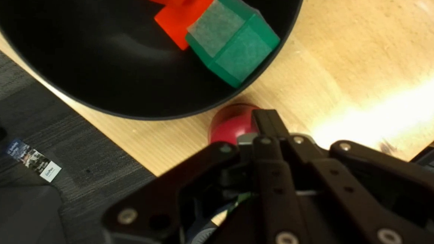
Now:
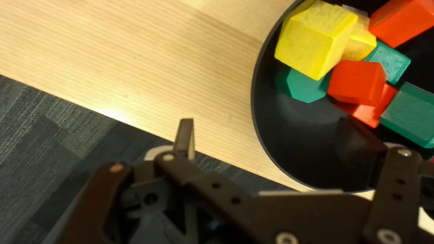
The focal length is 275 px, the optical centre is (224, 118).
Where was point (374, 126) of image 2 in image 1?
[179, 44]
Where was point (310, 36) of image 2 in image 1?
out of view
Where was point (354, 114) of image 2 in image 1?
[158, 18]
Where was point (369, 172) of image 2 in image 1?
on the gripper
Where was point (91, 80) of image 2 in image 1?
out of view
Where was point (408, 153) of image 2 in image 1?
on the gripper
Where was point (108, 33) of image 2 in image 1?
out of view
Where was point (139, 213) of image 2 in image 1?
on the gripper
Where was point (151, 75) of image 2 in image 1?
out of view
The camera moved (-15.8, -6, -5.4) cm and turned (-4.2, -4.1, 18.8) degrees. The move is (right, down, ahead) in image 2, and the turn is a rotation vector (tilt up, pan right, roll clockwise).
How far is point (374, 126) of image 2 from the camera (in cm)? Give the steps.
Match in image 1: (179, 44)
Lens distortion: small
Corrected for the turn = (179, 44) rotated by (4.2, 4.1, -18.8) degrees = (173, 39)
Shift in x = 173 - 374 = -201 px
Pixels from centre = 173 - 224 = -51 px
Depth = (focal length * move right - pixels from centre * move ahead) / shift = (275 * (-15.8) - (-51) * (-5.4)) / (-201) = (-4345 - 275.4) / (-201) = -4620.4 / (-201) = 23.0 cm
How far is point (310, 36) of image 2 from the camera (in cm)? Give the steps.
Match in image 1: out of view, so can't triangulate
Depth ~ 17.7 cm
